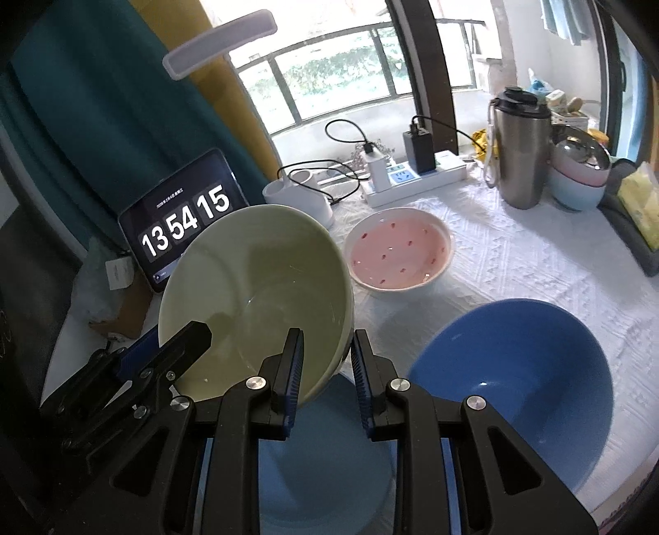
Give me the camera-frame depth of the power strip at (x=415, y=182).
Depth: 37.0 cm.
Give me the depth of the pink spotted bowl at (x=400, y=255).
Depth: 30.4 cm.
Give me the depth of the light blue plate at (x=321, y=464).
Depth: 17.9 cm.
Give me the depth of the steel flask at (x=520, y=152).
Depth: 22.8 cm.
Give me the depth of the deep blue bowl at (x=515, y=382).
Depth: 15.8 cm.
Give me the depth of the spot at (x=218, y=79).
Depth: 27.8 cm.
